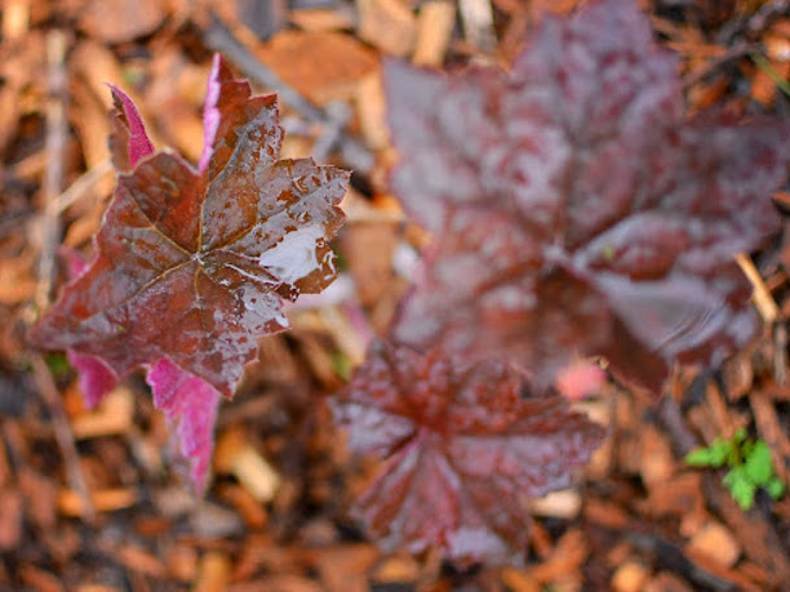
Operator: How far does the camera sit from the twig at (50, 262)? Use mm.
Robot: 312
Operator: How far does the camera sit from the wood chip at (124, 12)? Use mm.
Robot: 333
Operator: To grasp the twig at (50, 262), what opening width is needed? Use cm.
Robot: 0.5
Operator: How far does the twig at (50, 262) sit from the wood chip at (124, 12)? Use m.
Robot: 0.080
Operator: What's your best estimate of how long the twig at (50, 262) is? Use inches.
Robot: 5.8
